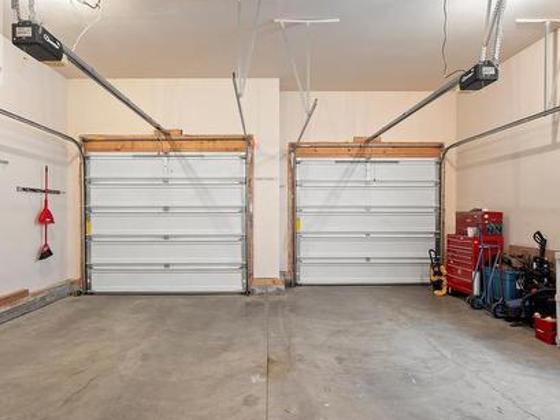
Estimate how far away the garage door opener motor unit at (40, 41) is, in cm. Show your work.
Edge pixels: (11, 25), (62, 59)
Actual size: about 39.2 cm
Apparent size = sqrt((62 - 11)^2 + (59 - 25)^2) = 61 px
Focal length: about 350 px
Distance from the camera = focal length * actual size / apparent size = 350 * 39.2 / 61 = 224.9 cm
